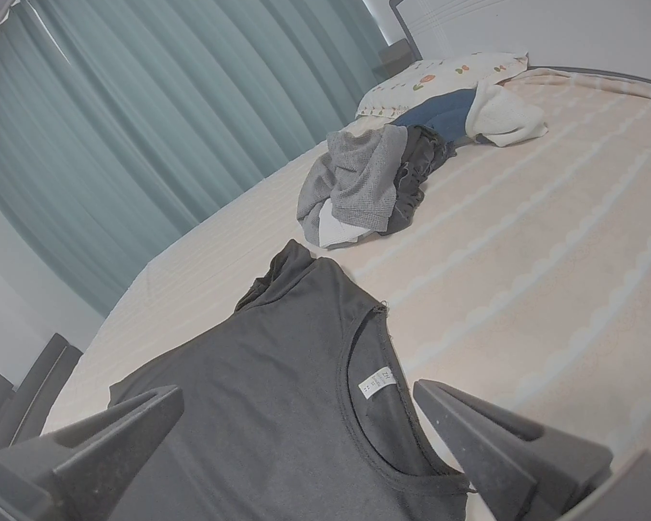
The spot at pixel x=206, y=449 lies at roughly 0.220 m from the camera.
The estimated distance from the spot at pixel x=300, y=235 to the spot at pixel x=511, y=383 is 0.427 m.
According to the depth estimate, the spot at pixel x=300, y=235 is 0.510 m from the camera.
